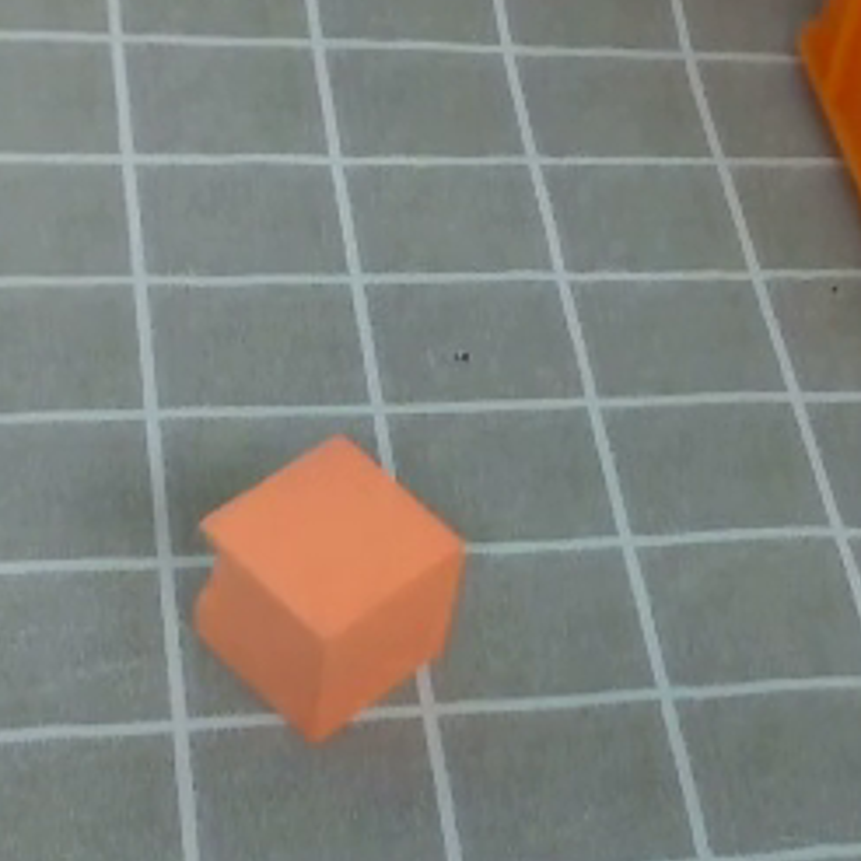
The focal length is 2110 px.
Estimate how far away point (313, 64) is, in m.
0.528
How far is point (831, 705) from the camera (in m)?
0.437
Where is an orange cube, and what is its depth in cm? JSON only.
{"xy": [330, 593], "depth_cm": 38.6}
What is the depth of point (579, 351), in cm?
48.5
